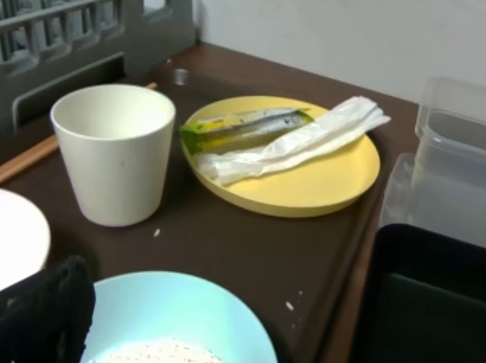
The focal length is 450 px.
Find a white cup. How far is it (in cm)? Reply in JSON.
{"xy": [114, 150], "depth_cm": 28.0}
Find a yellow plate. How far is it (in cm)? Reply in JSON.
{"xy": [320, 181], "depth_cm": 41.1}
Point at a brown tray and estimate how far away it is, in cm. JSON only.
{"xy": [272, 251], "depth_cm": 33.1}
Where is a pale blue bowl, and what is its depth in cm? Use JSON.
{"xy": [222, 312], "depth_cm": 25.0}
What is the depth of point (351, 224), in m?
0.37
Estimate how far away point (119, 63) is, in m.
0.51
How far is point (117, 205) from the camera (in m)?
0.31
